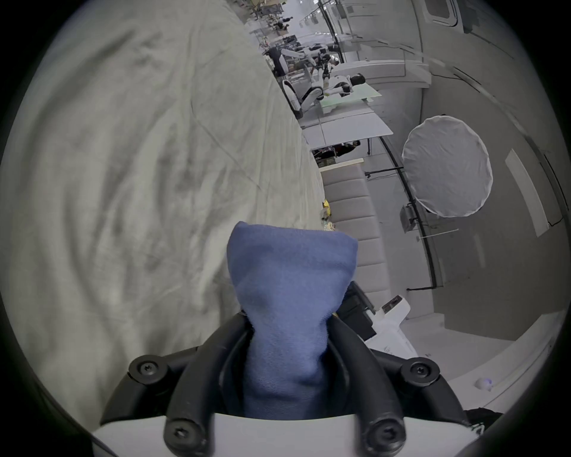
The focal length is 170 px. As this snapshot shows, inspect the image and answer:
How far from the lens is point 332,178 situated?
1.256 m

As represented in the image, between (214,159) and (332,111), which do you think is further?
(332,111)

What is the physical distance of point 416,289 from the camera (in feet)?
14.047

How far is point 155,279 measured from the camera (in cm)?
12.9

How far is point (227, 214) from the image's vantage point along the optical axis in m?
0.257

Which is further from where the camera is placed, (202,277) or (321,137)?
(321,137)

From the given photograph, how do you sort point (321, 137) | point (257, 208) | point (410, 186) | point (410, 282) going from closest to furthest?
point (257, 208), point (410, 186), point (321, 137), point (410, 282)

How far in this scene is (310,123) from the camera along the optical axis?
126.97 inches

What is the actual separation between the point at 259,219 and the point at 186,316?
0.785ft

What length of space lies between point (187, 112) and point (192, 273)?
225mm

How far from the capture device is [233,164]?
288mm

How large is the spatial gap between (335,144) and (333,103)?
4.273ft

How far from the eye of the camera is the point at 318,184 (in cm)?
118.4

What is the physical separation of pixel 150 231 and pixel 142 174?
2.34 inches

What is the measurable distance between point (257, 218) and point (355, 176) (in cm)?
109.3

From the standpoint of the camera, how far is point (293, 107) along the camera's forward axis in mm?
2246

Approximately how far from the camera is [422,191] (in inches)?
44.36

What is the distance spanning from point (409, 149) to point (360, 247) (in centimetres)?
97.3

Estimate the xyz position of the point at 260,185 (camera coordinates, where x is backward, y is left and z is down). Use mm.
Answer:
(-380, 57, -101)

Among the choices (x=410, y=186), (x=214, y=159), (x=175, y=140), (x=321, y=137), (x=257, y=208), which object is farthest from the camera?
(x=321, y=137)

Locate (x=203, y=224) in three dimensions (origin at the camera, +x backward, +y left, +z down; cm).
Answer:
(-20.6, 10.8, -0.7)

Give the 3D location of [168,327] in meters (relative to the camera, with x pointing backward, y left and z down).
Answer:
(-0.126, 0.119, 0.100)

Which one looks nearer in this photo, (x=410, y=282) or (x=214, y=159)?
(x=214, y=159)
